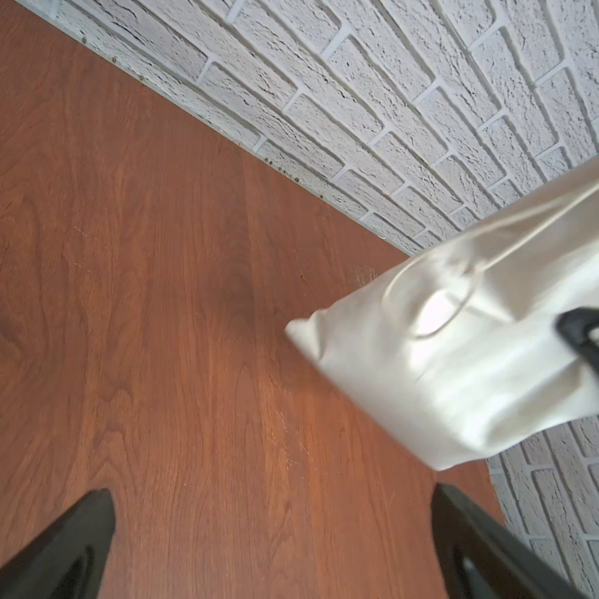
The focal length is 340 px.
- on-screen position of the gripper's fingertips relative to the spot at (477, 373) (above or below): below
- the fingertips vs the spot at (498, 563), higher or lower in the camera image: higher
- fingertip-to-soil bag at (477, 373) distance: 188 mm
